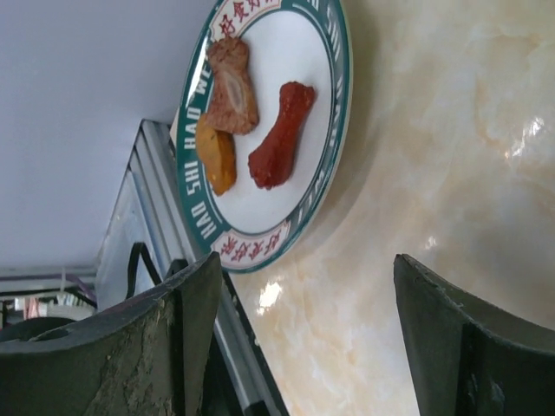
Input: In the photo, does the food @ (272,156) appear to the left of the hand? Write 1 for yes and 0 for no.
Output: 1
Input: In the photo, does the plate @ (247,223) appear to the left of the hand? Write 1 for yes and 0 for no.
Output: 1
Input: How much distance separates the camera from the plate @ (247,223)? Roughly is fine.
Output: 26 centimeters
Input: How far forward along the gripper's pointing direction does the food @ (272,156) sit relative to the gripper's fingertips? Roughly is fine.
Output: 8 centimeters
